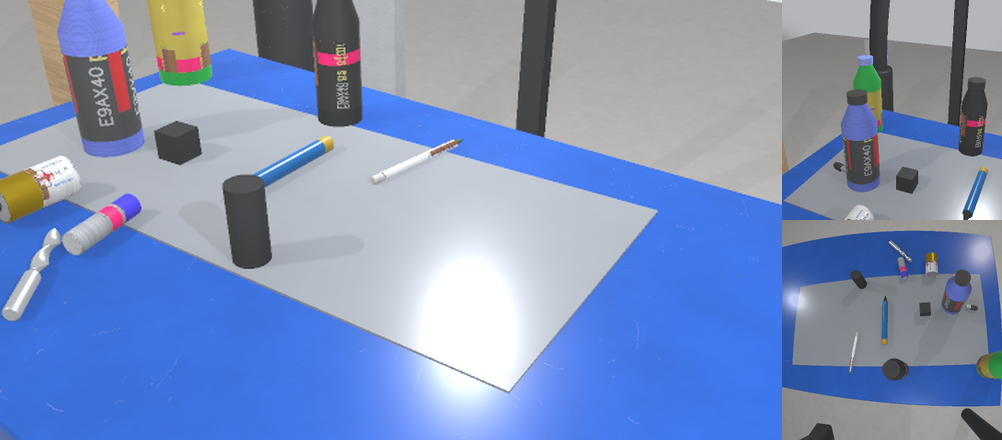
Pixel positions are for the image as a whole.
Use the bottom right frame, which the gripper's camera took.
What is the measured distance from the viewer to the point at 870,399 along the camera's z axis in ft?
1.53

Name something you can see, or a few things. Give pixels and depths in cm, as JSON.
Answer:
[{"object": "cube", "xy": [924, 309], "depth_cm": 46.4}, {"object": "bottle", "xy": [894, 369], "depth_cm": 33.3}, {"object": "marker", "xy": [884, 321], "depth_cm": 48.6}, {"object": "cylinder", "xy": [859, 279], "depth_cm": 48.1}, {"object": "plug", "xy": [971, 307], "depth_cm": 46.2}, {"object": "pen", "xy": [853, 352], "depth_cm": 49.0}]

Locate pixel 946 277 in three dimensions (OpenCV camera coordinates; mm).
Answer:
(147, -143, 501)

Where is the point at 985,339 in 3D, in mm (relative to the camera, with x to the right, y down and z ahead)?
(234, 23, 450)

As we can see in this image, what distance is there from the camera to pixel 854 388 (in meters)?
0.48

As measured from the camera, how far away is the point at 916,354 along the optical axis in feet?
1.54

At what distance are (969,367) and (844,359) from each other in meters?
0.32

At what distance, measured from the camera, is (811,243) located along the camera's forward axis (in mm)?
611

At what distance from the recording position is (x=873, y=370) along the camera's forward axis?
1.579 ft

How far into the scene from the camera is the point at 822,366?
1.659ft

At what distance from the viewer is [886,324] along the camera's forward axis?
0.49 metres

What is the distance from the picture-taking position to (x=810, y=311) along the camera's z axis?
54.6 cm
